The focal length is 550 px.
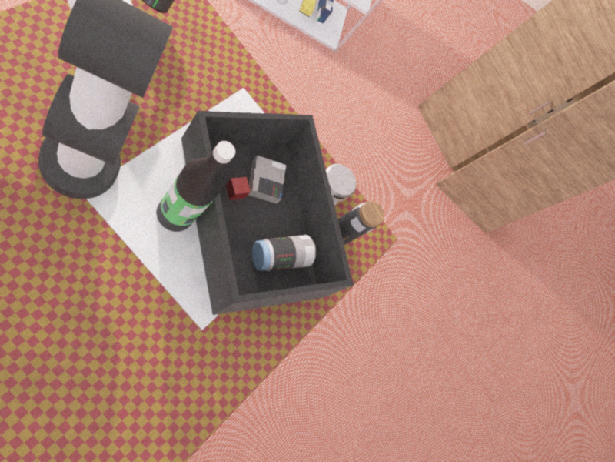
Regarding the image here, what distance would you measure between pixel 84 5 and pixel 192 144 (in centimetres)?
43.8

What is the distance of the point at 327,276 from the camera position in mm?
1171

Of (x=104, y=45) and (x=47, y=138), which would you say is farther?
(x=47, y=138)

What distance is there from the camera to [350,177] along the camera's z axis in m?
1.30

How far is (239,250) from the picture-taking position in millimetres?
1147

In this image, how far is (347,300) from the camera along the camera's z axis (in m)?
2.37

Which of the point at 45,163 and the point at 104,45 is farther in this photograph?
the point at 45,163

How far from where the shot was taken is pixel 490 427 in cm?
251.5

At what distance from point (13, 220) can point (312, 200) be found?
57.8cm

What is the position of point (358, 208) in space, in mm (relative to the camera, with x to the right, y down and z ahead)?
(108, -48, 1169)

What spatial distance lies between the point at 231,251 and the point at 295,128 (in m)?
0.31

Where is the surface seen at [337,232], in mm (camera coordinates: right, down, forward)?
(62, 4, 1134)

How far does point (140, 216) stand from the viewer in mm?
1074

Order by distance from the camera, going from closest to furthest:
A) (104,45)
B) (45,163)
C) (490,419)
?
(104,45)
(45,163)
(490,419)

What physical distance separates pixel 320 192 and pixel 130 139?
0.40 m

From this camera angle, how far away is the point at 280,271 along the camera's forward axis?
1.18 m

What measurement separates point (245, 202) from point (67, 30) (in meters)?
0.56

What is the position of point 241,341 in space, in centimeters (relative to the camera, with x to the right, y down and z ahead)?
(-13.0, 21.9, 109.4)

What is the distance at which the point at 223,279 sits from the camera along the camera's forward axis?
1017 mm

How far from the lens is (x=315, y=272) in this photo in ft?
3.98

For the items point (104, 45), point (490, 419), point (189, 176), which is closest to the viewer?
point (104, 45)

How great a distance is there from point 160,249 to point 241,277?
6.82 inches
